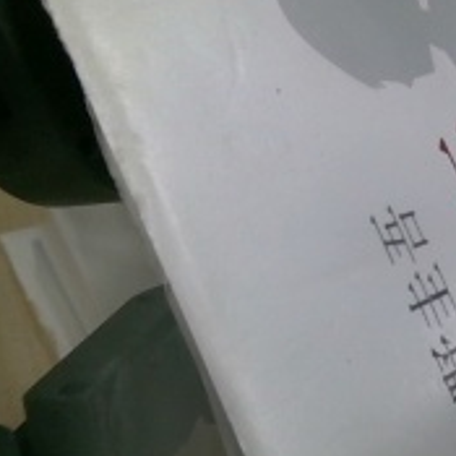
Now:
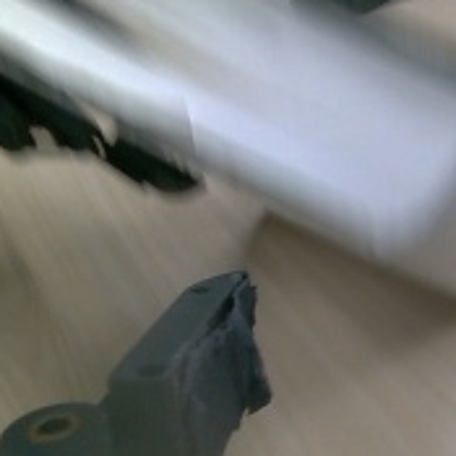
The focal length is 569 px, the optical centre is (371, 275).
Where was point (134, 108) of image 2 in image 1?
moved
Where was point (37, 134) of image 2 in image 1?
moved
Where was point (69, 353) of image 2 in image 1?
out of view
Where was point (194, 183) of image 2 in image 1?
moved
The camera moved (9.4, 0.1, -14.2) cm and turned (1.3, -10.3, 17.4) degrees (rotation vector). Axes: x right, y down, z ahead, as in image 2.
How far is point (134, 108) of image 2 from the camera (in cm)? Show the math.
Match in image 1: it moved, so can't triangulate
Estimated depth ≈ 16.1 cm
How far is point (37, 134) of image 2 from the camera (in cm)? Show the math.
Match in image 1: it moved, so can't triangulate
Estimated depth ≈ 20.7 cm
